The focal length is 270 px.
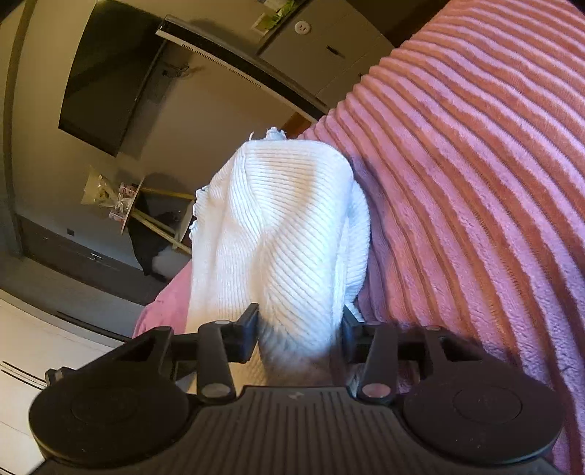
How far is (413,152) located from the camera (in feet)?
0.442

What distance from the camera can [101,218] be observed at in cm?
202.8

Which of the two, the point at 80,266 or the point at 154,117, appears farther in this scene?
the point at 80,266

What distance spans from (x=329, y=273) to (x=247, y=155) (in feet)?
0.324

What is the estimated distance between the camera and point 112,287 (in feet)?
9.370

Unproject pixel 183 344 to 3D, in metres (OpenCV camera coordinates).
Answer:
(-0.039, 0.033, 0.084)

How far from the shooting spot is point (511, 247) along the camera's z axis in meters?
0.080

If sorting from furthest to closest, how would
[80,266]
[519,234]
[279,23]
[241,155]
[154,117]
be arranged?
[80,266] → [154,117] → [279,23] → [241,155] → [519,234]

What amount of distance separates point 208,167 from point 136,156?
54.9 centimetres

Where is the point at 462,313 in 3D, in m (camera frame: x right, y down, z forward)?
(0.065, 0.026, 0.090)

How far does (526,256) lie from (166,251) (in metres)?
2.163

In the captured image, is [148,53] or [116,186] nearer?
[148,53]

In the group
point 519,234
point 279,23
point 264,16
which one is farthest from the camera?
point 264,16

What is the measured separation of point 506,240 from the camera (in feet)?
0.271

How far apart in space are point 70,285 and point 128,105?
2.801m

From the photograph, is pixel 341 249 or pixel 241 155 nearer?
pixel 341 249

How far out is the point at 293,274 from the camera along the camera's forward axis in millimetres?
114

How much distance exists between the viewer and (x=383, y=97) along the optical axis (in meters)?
0.169

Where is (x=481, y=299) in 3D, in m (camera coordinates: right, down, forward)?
(0.070, 0.020, 0.086)

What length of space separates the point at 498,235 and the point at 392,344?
0.061 metres

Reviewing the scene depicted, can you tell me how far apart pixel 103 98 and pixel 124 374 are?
1.831 m

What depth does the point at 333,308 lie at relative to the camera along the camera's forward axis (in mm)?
110

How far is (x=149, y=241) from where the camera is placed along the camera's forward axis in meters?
1.881
